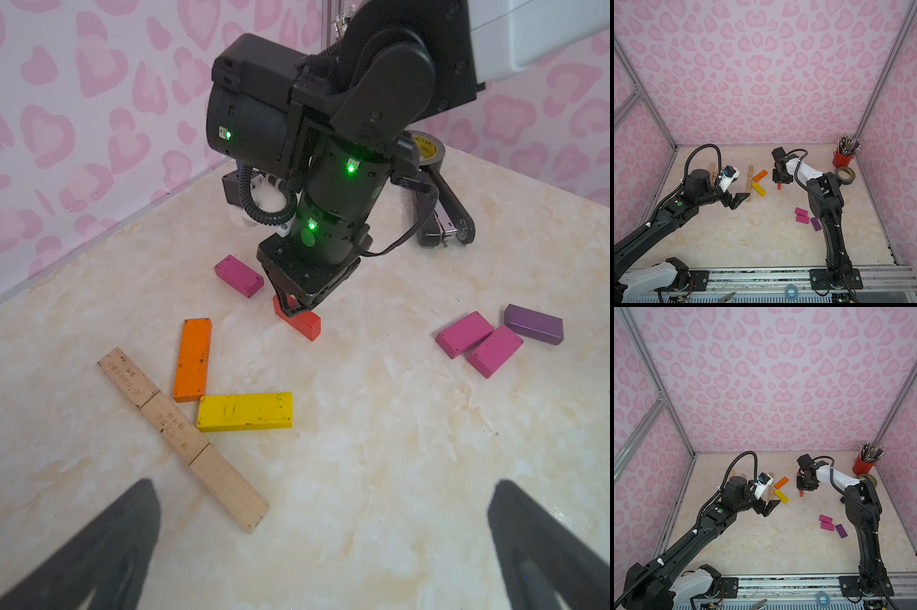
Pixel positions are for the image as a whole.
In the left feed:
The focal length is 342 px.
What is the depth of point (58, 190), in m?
0.446
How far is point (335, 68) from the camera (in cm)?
18.1
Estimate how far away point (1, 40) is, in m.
0.349
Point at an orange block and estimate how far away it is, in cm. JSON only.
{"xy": [193, 359], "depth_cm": 36.2}
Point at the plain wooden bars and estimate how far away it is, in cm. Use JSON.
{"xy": [164, 417], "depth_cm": 32.7}
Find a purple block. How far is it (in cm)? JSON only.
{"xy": [533, 325], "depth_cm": 39.2}
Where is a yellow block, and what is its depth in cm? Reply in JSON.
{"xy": [244, 410], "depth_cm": 33.0}
